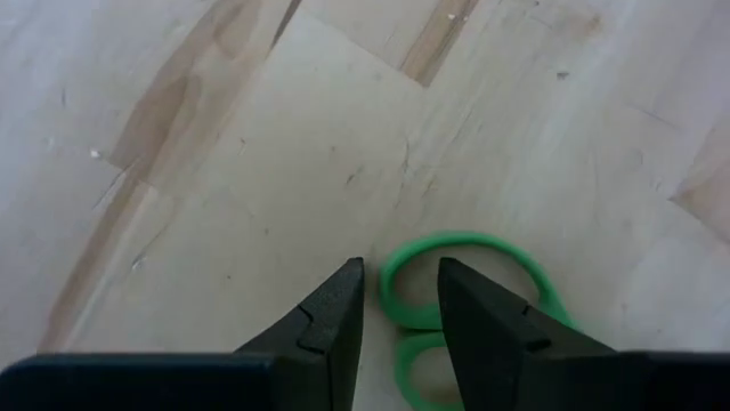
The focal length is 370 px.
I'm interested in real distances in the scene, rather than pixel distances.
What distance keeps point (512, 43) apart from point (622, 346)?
0.333ft

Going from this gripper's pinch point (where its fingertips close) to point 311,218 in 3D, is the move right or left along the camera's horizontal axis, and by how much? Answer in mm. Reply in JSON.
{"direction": "left", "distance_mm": 26}

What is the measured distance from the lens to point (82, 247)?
0.324ft

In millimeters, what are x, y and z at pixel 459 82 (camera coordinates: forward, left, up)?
(108, -27, 37)

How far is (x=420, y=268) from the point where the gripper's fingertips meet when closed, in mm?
5

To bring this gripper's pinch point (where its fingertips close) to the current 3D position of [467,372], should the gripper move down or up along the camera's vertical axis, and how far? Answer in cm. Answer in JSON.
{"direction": "down", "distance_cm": 1.9}

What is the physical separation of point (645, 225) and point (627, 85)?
4.5 cm

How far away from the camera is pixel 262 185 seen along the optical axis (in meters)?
0.103

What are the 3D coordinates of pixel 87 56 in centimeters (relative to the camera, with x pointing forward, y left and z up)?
(9.7, 7.4, 4.0)

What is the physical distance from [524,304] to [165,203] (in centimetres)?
9.3

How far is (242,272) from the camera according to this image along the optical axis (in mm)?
103

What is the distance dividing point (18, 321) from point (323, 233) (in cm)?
8.4

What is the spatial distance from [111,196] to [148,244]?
0.016 meters

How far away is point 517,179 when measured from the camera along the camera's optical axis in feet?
0.365

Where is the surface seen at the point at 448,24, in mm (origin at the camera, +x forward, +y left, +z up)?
(107, -23, 54)

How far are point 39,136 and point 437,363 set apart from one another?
12.7 cm

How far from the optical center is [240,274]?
10.3 cm

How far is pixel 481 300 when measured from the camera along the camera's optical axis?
0.076m

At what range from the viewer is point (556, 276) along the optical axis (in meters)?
0.114

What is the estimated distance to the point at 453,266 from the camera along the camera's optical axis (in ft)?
0.320

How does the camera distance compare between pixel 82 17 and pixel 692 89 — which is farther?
pixel 692 89

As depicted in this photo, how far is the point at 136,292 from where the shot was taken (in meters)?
0.101

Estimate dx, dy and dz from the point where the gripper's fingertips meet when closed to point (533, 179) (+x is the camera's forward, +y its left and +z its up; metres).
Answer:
(0.002, -0.040, 0.028)
